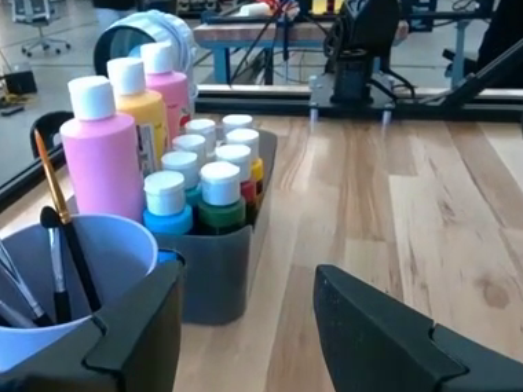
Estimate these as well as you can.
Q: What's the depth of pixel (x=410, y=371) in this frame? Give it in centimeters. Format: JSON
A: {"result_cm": 6.6}
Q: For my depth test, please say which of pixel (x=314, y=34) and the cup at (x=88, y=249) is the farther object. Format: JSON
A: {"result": "pixel (x=314, y=34)"}
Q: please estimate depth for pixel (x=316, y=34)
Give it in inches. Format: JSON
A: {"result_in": 66.1}
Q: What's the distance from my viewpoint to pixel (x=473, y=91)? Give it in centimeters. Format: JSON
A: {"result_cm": 70.7}
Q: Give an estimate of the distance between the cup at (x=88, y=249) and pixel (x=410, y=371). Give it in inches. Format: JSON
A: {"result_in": 6.7}
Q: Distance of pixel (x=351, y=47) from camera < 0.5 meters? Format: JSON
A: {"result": false}
